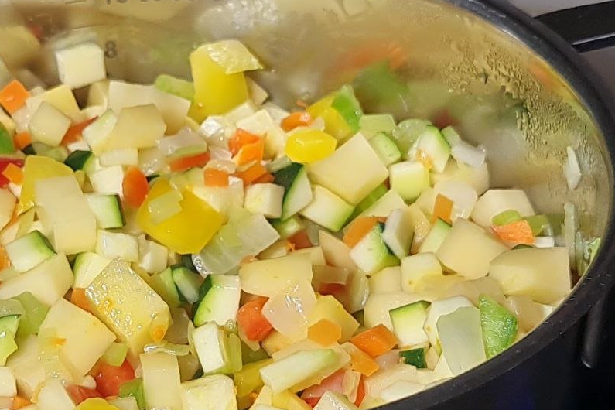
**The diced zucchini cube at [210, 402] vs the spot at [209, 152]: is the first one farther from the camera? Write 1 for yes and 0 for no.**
0

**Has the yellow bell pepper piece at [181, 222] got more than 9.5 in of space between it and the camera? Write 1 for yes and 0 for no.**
1

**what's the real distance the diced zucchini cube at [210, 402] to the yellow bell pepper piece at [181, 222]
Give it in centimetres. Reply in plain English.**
The distance from the diced zucchini cube at [210, 402] to the yellow bell pepper piece at [181, 222] is 6.6 cm.

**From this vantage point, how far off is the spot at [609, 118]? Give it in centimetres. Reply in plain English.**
Along the camera's viewing axis, the spot at [609, 118] is 40.6 cm out.

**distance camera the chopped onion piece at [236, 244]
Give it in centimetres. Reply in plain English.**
The distance from the camera to the chopped onion piece at [236, 244] is 46.1 cm.

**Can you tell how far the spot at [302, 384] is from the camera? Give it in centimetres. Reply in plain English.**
The z-distance from the camera to the spot at [302, 384] is 41.3 cm.

